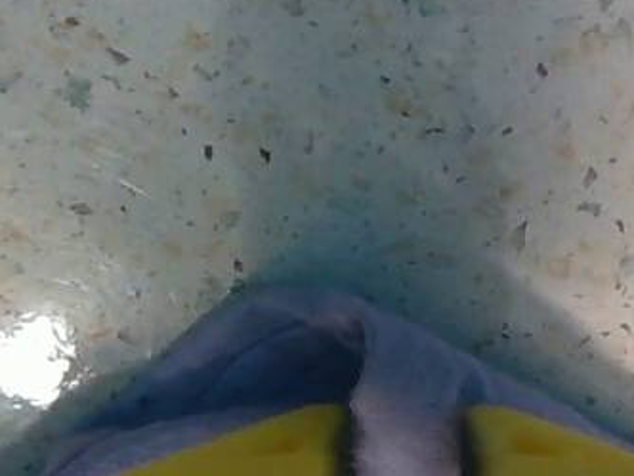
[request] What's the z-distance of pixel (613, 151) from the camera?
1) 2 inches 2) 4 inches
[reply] 2)
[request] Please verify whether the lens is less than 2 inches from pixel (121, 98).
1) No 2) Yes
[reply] 1)
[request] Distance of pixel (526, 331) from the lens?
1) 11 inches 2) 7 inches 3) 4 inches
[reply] 3)
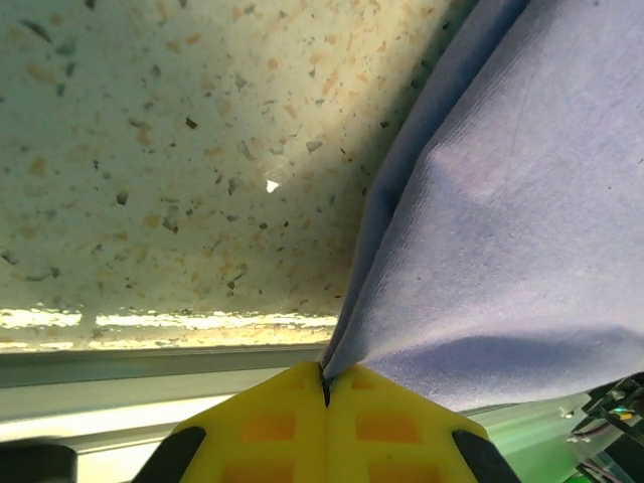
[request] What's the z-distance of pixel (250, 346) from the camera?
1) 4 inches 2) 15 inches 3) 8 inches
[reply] 1)
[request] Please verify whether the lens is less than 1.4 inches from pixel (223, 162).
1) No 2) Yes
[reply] 1)
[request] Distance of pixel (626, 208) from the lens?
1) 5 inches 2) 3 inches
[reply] 1)
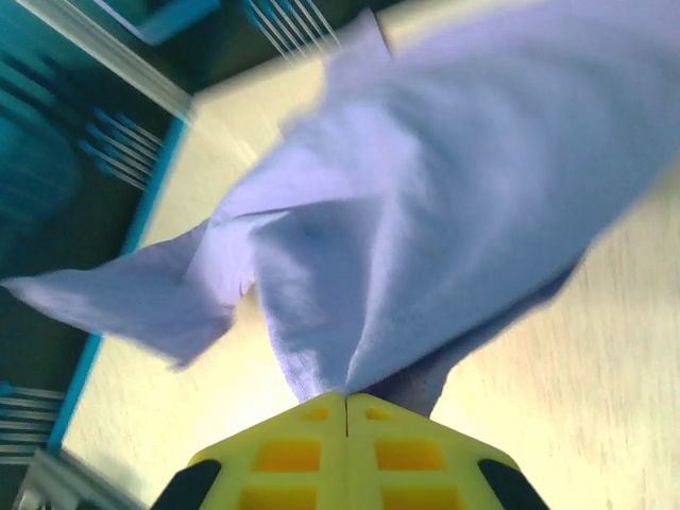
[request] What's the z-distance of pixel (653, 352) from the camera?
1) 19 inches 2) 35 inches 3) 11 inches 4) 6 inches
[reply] 3)
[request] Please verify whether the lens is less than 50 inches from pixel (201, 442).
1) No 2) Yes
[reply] 2)
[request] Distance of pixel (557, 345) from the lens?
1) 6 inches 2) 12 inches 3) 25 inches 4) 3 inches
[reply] 2)
